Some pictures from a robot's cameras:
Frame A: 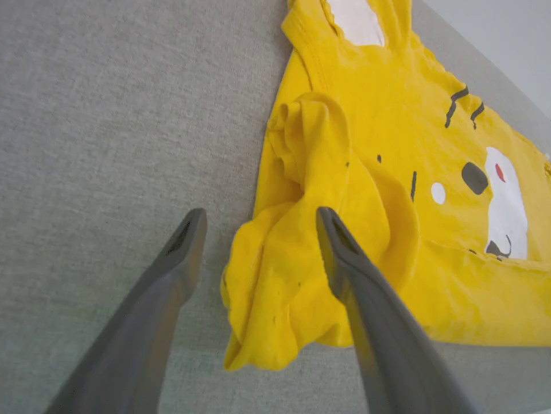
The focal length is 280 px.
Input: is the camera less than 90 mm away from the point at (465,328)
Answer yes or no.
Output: no
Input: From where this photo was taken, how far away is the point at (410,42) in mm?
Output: Roughly 257 mm from the viewpoint.
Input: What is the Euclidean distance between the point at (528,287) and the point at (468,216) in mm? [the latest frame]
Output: Around 103 mm, point to point.
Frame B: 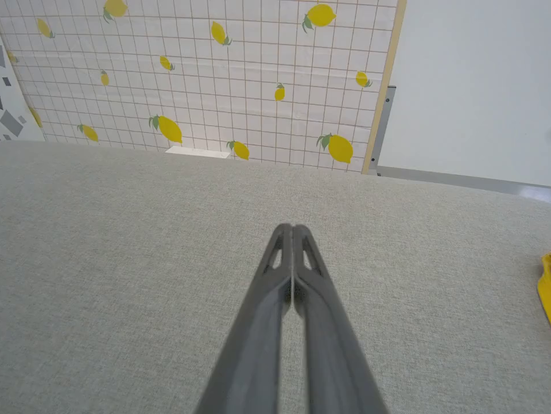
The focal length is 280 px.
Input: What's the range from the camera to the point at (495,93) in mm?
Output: Close to 888 mm.
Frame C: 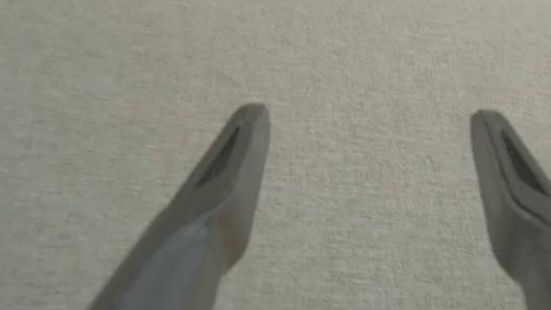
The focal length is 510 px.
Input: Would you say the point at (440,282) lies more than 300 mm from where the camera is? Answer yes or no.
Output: no
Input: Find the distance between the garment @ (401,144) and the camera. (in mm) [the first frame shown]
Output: I'd say 214 mm.
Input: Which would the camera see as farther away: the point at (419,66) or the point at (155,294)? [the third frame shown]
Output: The point at (419,66) is the farther one.
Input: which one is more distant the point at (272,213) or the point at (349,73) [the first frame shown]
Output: I think the point at (349,73).
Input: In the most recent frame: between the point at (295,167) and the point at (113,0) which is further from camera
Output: Probably the point at (113,0).
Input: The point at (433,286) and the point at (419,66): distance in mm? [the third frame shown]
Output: Straight line: 124 mm.
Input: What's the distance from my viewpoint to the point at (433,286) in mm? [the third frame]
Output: Around 206 mm.
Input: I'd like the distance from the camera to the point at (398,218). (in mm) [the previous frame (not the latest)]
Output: Looks like 328 mm.
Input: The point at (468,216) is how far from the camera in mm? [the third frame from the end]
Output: The point at (468,216) sits about 241 mm away.
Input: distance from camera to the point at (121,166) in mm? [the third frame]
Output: I'd estimate 228 mm.
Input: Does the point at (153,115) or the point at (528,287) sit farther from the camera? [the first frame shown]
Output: The point at (528,287) is the more distant one.
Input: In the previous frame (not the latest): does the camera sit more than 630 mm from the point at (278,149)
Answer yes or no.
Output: yes
